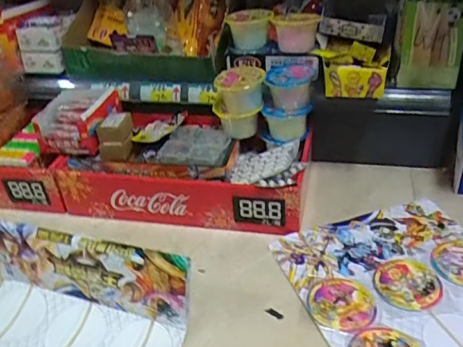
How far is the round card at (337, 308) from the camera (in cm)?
68.7
